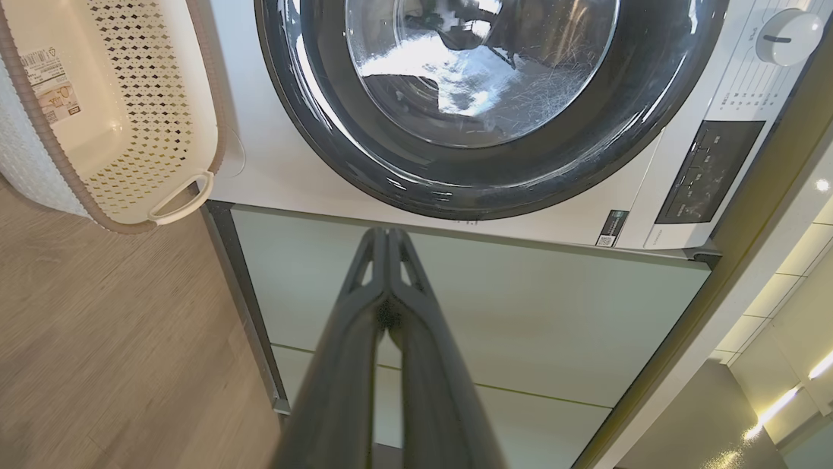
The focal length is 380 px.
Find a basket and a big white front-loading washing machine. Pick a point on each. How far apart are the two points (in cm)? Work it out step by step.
Basket: pixel (59, 26), depth ≈ 40.9 cm
Big white front-loading washing machine: pixel (531, 72), depth ≈ 44.2 cm
Difference across the image ≈ 54.7 cm
Depth difference = 44.2 − 40.9 = 3.3 cm
Total distance = √(difference across the image² + depth difference²) = √(54.7² + 3.3²) = 54.8 cm
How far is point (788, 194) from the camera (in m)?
0.44
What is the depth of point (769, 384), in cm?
119.5
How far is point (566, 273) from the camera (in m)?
0.58
